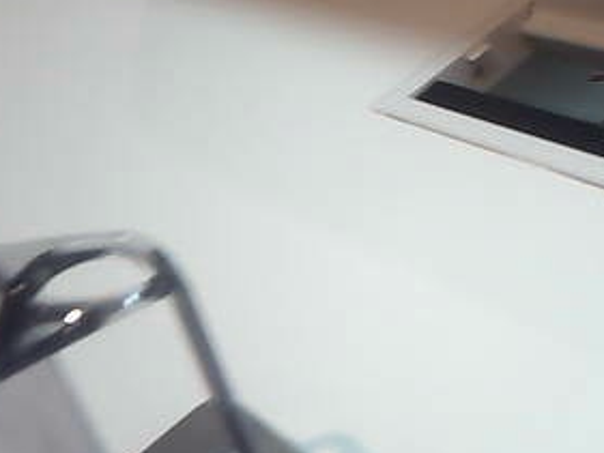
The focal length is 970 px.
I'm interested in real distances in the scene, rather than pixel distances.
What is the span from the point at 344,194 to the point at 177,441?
5.55 inches

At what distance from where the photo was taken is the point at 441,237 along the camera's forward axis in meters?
0.357

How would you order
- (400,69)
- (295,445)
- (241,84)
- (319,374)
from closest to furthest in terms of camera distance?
(295,445), (319,374), (400,69), (241,84)

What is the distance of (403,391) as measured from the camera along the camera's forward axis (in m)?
0.304

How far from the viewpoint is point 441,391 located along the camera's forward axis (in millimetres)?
299

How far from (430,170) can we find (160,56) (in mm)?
222

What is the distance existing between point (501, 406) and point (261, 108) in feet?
0.761

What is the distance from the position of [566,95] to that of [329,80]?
0.404 feet

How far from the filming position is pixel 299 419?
0.310m

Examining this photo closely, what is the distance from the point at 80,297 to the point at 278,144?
0.110m

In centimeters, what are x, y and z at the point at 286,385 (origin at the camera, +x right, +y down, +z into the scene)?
(-0.5, 5.2, 32.4)

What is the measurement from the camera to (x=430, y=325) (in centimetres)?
32.3

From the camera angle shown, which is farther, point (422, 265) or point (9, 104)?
point (9, 104)

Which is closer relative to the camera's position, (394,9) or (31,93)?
(394,9)

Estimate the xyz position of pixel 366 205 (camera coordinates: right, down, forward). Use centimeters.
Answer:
(2.5, -0.9, 38.8)

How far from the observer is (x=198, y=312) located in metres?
0.365

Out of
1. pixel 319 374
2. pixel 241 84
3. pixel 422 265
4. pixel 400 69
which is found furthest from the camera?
pixel 241 84

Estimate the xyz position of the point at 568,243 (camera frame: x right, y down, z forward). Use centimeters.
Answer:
(9.2, 0.6, 33.1)

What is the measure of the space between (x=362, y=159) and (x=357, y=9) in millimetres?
144

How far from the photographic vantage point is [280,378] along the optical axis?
1.076 ft

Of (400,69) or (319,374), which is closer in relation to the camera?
(319,374)

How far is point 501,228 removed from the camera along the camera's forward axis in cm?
34.9

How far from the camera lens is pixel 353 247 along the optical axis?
36.9 cm
